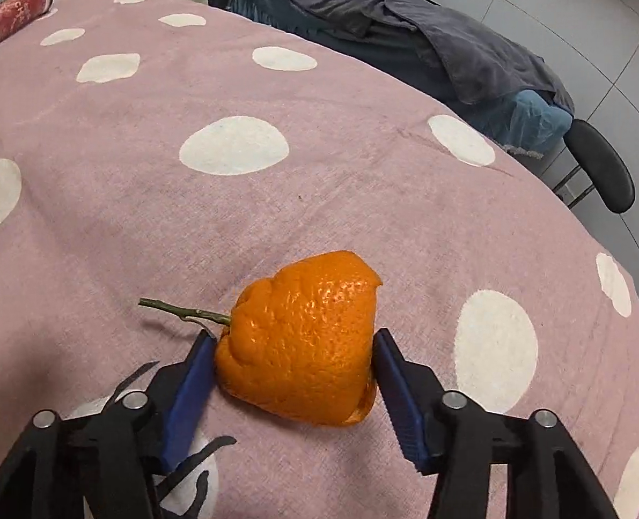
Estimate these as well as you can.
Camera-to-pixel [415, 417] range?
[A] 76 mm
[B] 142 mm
A
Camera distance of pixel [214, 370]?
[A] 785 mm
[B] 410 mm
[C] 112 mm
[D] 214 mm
C
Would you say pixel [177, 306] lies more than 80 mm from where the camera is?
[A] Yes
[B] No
A
